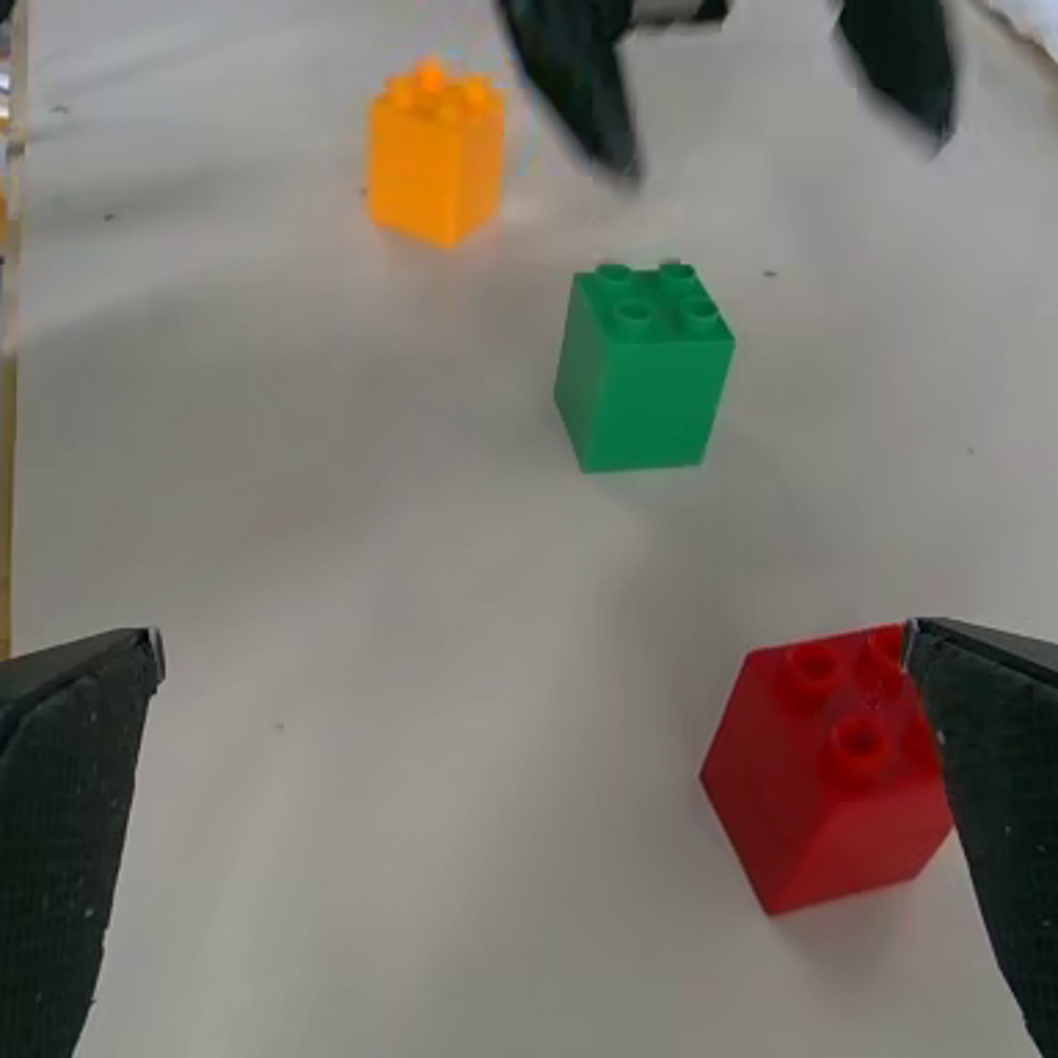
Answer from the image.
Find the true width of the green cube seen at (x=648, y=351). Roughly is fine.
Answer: 4 centimeters.
